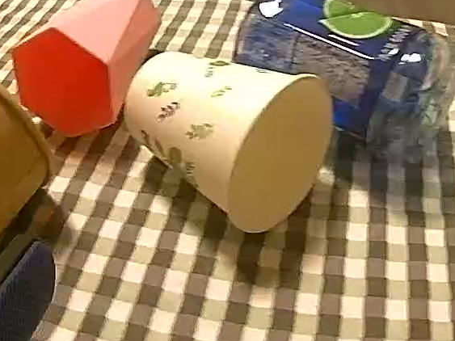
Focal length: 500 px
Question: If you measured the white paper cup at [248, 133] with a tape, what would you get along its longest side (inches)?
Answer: Measured end to end, the white paper cup at [248, 133] is approximately 3.7 inches.

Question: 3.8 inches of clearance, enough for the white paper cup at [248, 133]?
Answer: Yes

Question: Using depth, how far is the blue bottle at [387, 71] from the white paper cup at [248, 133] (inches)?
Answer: The actual distance between the blue bottle at [387, 71] and the white paper cup at [248, 133] is close to 2.9 inches.

